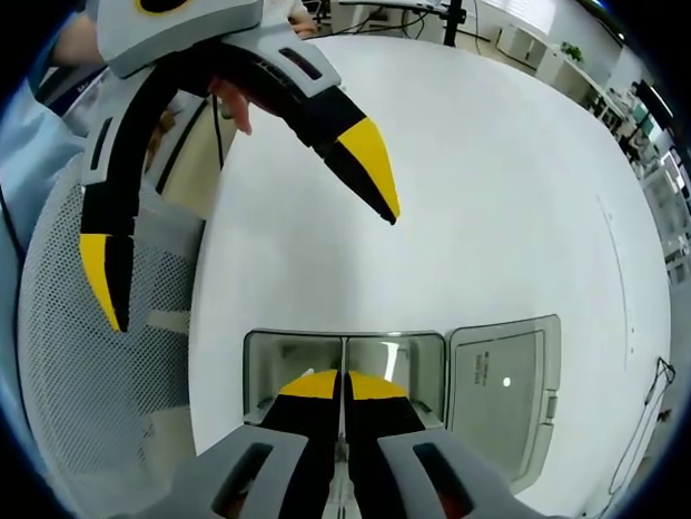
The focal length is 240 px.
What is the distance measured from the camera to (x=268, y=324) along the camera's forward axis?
0.571 feet

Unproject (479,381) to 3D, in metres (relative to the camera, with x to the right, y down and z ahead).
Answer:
(0.093, 0.084, 0.128)

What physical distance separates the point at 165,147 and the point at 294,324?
1954 millimetres

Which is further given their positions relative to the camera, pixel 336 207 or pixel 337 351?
pixel 336 207

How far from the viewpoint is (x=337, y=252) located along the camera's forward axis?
0.19 meters

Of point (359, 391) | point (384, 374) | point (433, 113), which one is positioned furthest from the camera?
point (433, 113)

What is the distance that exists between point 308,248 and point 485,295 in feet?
0.52

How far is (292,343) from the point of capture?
6.63 inches

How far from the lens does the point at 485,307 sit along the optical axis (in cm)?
17.2

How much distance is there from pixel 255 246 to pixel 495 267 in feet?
0.71

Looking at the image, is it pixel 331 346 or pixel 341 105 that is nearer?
pixel 341 105

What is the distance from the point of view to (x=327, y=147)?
101 mm

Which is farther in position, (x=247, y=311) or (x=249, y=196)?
(x=249, y=196)

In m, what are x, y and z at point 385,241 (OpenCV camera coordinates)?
(0.033, -0.015, 0.195)

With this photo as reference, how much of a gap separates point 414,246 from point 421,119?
0.18m

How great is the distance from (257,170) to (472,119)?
0.957 ft

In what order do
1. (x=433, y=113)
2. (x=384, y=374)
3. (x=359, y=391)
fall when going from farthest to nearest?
1. (x=433, y=113)
2. (x=384, y=374)
3. (x=359, y=391)

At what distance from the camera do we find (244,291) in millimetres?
184

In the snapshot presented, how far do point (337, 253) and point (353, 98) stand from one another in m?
0.23

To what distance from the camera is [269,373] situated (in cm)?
15.8

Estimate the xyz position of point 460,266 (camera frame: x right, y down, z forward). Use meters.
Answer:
(0.098, 0.006, 0.185)

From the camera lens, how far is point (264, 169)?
8.90 inches

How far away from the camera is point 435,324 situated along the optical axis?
6.70 inches
